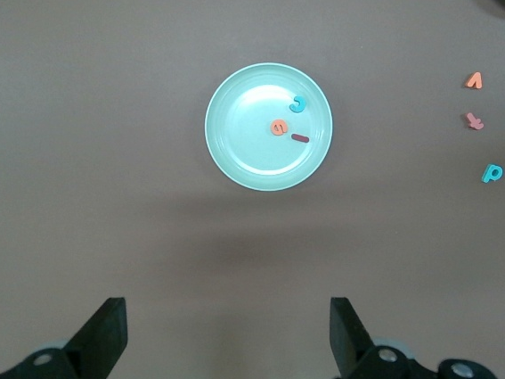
(1) wrist cam: the green plate at x=263, y=160 above or below the jaws' center line, how far
Round it. Spell it out.
Solution: five centimetres up
(2) The green plate at x=263, y=160, left or right of the fingertips, and how much? Round it. Spell it out.
Solution: three centimetres right
(3) what depth is the green plate at x=263, y=160 at
Round it. Spell it out.
Solution: fifty-six centimetres
